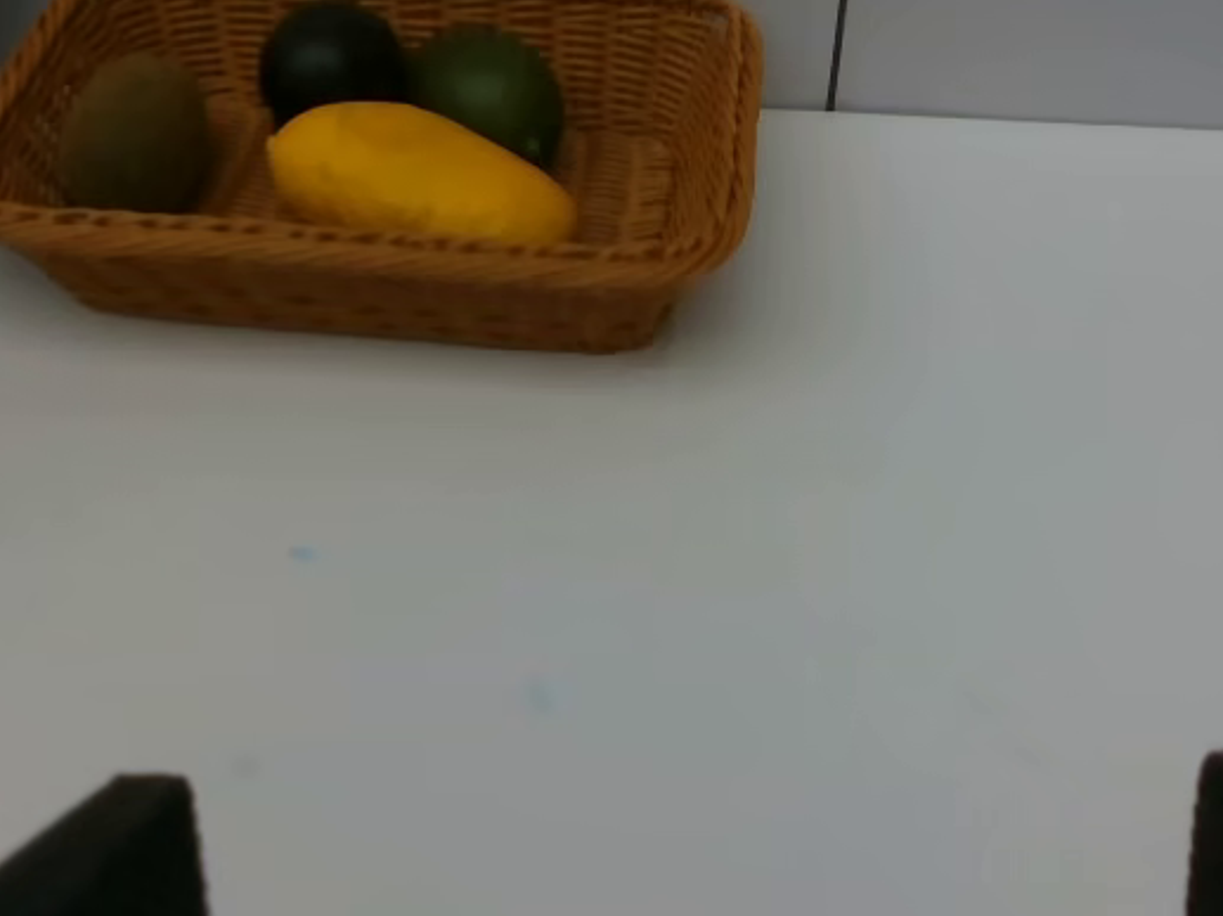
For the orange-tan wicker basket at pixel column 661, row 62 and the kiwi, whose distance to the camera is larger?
It's the orange-tan wicker basket.

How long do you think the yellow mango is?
About 112 mm.

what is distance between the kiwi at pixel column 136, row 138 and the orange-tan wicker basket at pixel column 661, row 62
Straight line: 227 mm.

